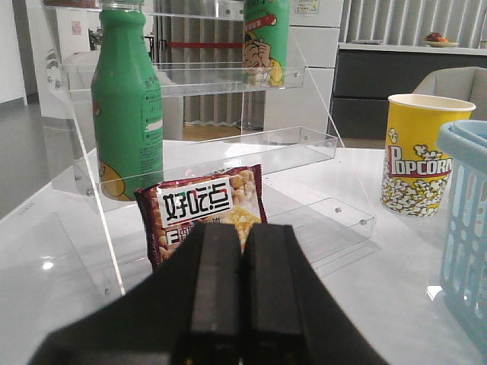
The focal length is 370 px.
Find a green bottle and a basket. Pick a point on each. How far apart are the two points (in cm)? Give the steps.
Green bottle: pixel (125, 87), depth ≈ 34.0 cm
Basket: pixel (462, 138), depth ≈ 32.6 cm
Gap in the image plane ≈ 30.0 cm
Depth gap = 34.0 - 32.6 = 1.4 cm
Straight-line distance = √(gap in the image plane² + depth gap²) = √(30.0² + 1.4²) = 30.0 cm
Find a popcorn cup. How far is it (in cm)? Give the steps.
Pixel: (416, 169)
Edges: (422, 216), (432, 96)
Apparent size = √((432 - 422)² + (216 - 96)²) = 120 px
Actual size ≈ 19.0 cm
Distance from the camera = focal length × actual size / apparent size = 370 × 19.0 / 120 = 58.6 cm
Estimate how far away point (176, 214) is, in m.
0.351
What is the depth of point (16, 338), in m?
0.332
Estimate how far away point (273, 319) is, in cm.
7.2
